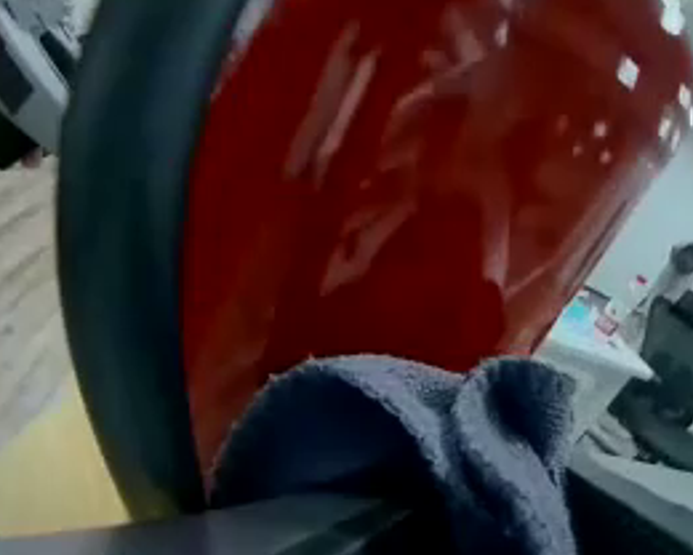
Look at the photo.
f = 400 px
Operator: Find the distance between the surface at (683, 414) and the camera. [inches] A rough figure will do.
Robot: 57 inches.
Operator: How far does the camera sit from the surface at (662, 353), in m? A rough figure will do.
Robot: 1.53 metres.
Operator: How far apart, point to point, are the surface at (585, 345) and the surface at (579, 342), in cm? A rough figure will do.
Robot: 2 centimetres.
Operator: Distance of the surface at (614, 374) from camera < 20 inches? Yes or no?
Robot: No.
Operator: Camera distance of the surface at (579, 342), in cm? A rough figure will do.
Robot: 89 centimetres.
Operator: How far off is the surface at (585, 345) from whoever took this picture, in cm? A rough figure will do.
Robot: 90 centimetres.
